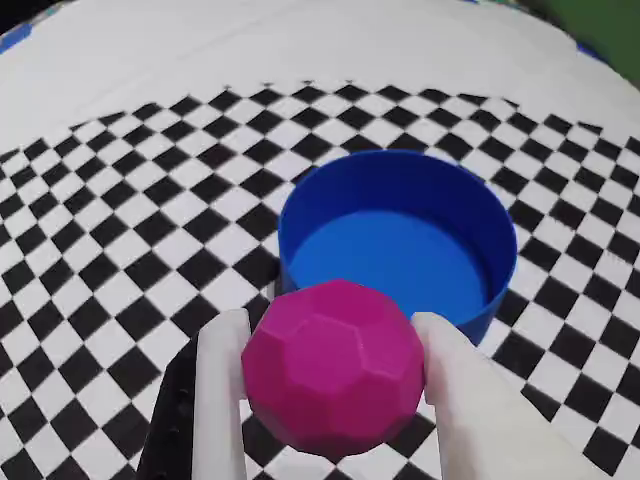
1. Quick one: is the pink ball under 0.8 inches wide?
no
